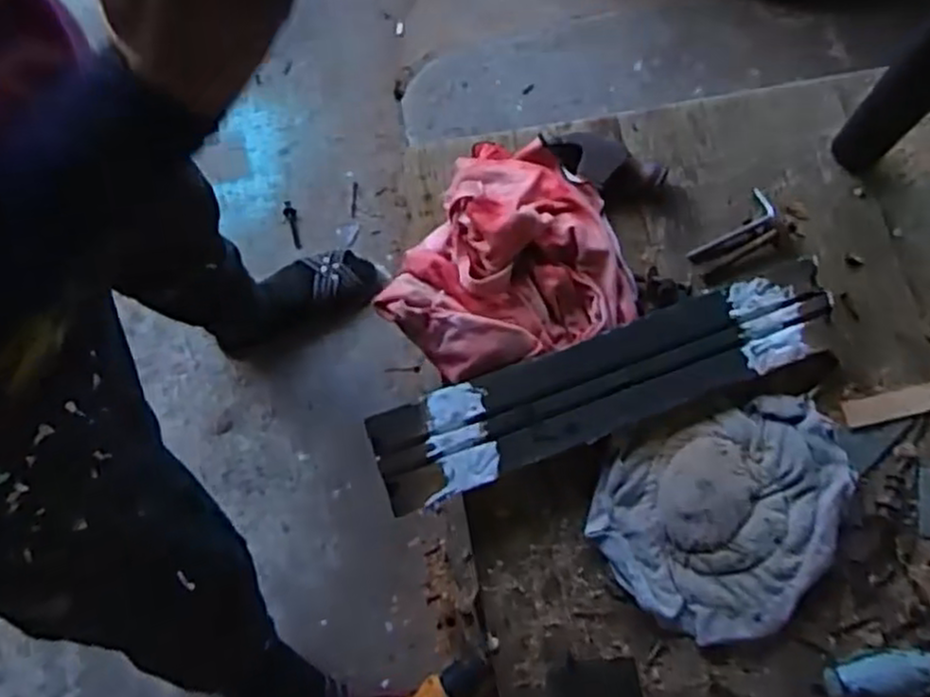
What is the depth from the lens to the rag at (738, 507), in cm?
51.2
